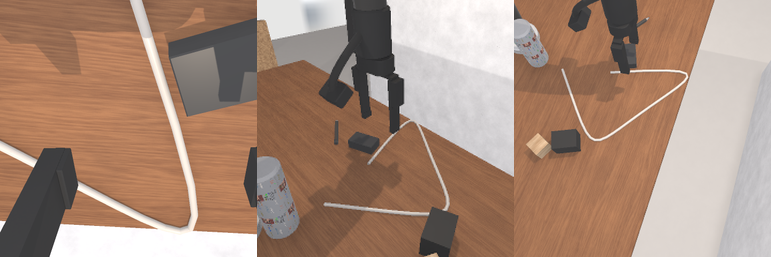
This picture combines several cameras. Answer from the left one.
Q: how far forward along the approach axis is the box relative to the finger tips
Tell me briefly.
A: It's 5.0 cm.
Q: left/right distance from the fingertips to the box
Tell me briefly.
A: 3.8 cm right to line up with the box.
